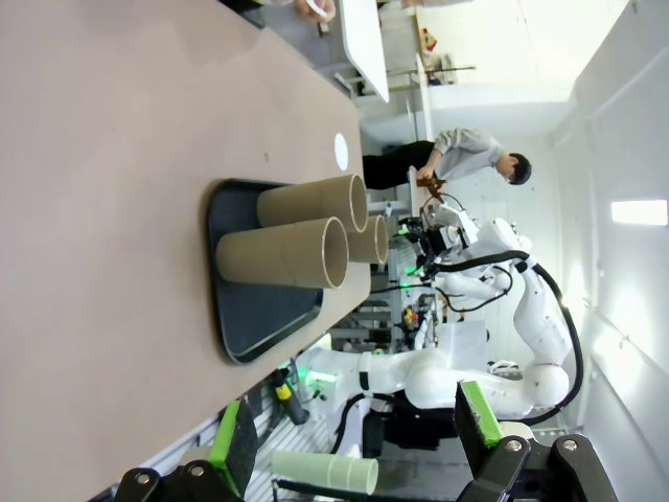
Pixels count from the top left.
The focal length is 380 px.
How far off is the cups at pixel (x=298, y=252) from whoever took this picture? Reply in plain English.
It's about 1.4 feet away.
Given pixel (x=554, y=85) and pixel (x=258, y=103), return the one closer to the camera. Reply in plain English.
Pixel (x=258, y=103) is nearer.
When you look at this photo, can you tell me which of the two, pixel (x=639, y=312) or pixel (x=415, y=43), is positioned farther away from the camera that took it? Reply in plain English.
Looks like pixel (x=415, y=43).
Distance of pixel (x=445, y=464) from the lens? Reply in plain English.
Around 13.7 feet.
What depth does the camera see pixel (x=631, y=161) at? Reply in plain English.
Roughly 8.3 feet from the viewpoint.
